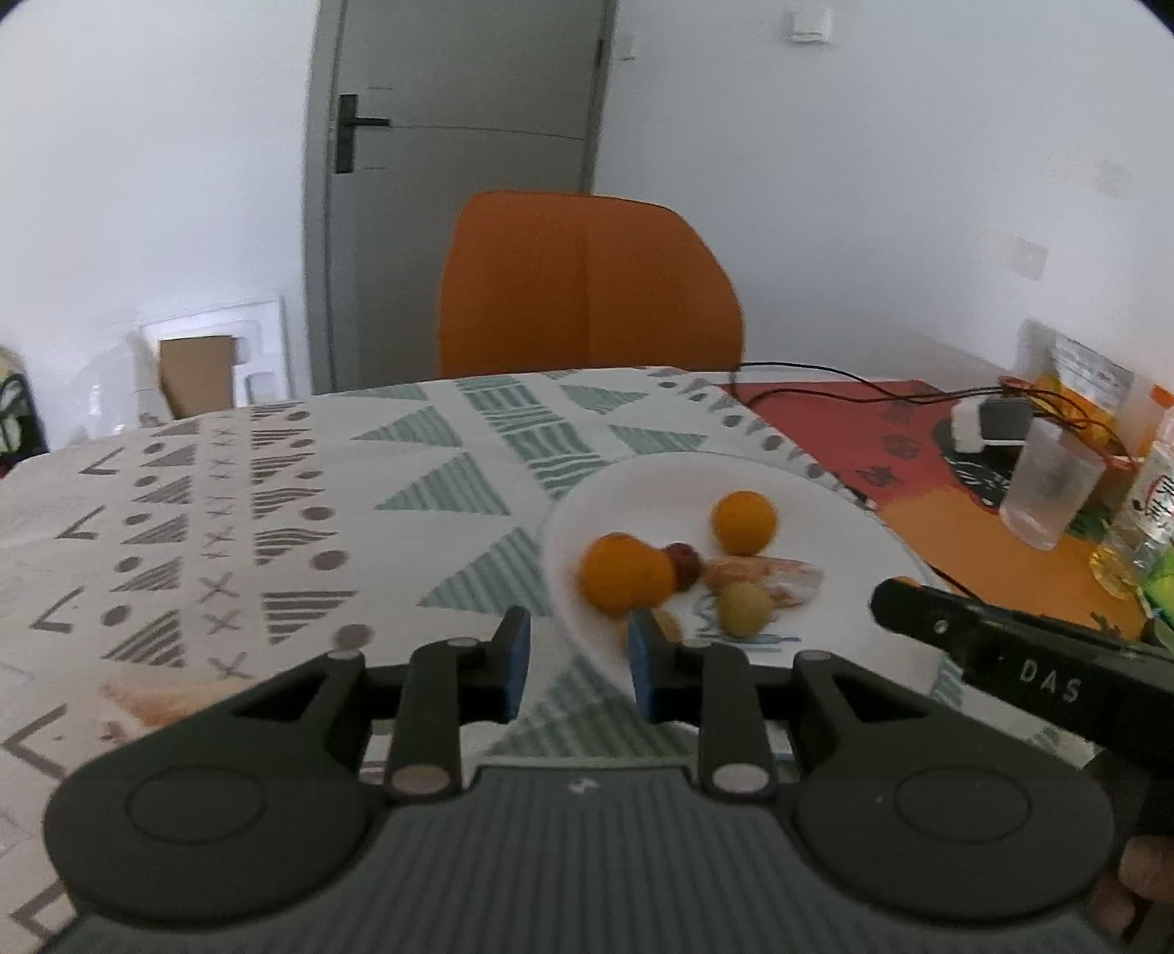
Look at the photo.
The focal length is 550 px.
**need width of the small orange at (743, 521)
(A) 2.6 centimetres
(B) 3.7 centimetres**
B

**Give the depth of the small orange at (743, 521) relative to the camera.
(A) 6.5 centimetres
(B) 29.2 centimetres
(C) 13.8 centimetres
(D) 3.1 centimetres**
B

